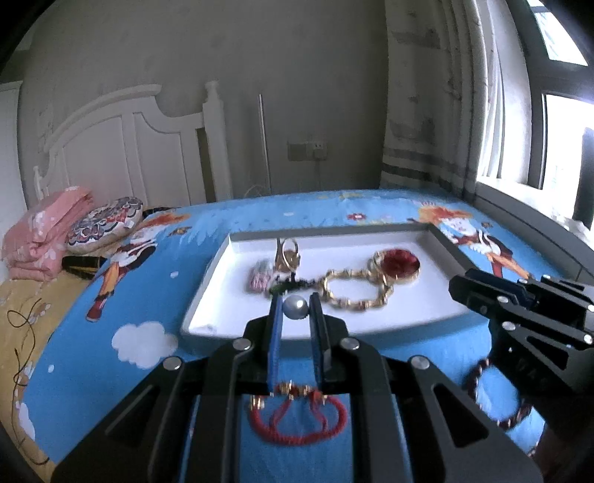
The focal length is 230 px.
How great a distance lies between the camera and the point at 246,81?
764 millimetres

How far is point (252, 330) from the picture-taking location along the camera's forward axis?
80 mm

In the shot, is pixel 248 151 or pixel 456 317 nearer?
pixel 456 317

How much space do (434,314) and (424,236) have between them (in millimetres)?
148

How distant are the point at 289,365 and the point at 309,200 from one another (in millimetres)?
384

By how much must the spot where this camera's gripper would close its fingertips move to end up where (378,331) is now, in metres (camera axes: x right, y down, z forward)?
(0.060, 0.029, 0.020)

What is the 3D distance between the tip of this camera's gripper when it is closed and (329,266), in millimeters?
149

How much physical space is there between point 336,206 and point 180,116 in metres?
0.833

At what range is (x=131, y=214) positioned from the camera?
647mm

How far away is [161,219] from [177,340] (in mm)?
359

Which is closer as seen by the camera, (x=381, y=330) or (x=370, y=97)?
(x=381, y=330)

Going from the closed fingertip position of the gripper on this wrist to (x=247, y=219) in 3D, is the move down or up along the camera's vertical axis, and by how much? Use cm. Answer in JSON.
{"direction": "up", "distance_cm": 8.2}

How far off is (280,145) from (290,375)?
92.5cm

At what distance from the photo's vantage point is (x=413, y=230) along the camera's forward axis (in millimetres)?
301

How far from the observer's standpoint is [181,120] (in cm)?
78.9

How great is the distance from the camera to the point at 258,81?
2.526ft

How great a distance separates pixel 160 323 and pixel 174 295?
0.151 ft

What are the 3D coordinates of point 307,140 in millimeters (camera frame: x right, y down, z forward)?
(47, -445, 913)

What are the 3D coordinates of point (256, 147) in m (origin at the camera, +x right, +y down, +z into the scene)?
(-0.170, -0.412, 0.904)

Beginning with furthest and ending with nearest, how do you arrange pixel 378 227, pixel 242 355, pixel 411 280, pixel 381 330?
pixel 378 227, pixel 411 280, pixel 381 330, pixel 242 355

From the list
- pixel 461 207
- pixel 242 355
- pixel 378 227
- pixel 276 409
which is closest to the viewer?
pixel 242 355

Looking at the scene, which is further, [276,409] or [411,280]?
[411,280]

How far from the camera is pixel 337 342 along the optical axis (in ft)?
0.239

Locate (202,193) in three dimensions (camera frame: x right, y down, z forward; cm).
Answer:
(-42.1, -22.9, 95.7)

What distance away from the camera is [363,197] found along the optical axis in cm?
49.9

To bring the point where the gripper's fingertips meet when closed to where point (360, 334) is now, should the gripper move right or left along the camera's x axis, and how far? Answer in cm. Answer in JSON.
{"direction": "right", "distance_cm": 4.6}

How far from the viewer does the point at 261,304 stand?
224 millimetres
